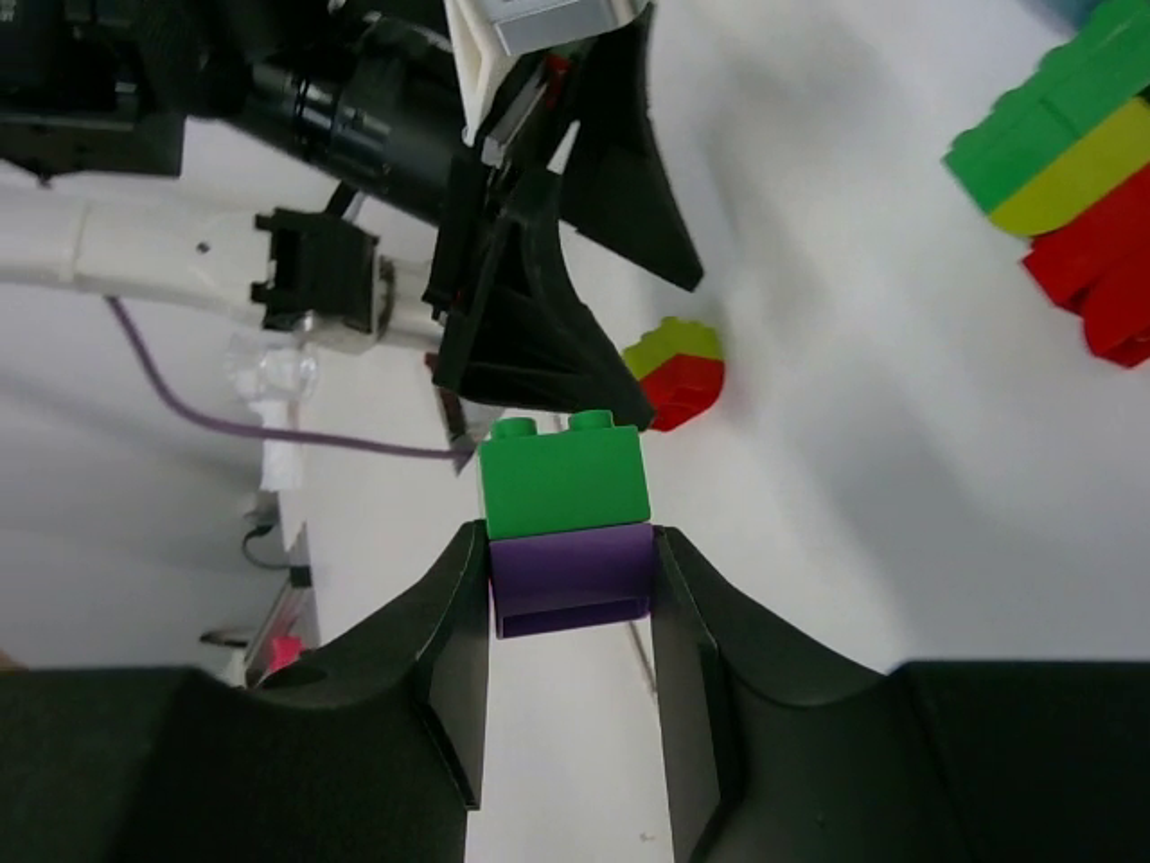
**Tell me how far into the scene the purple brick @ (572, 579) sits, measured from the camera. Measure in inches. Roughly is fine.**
roughly 5 inches

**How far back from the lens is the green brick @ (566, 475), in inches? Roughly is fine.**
roughly 5 inches

